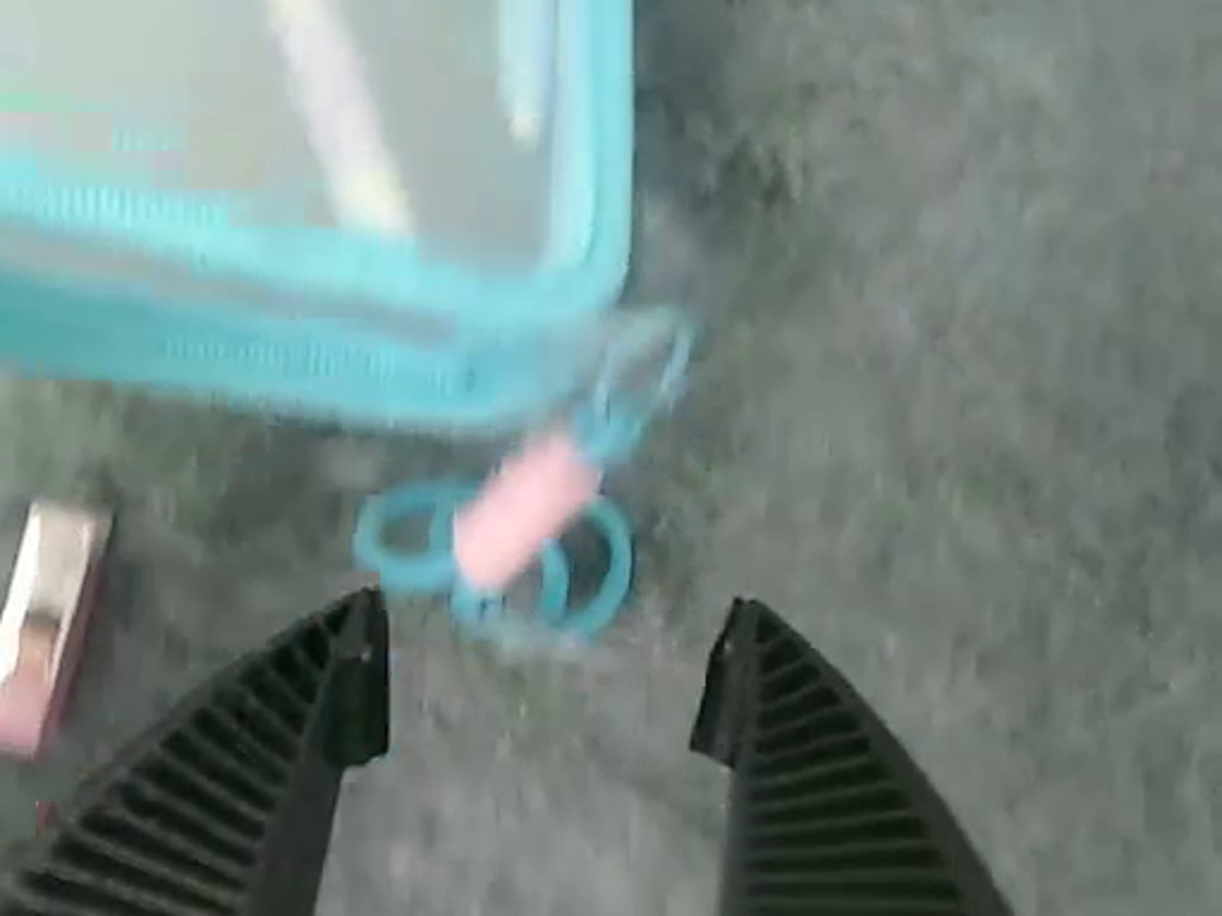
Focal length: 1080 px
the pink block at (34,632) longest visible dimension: 6.0 cm
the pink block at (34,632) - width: 1.8 cm
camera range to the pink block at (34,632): 25.0 cm
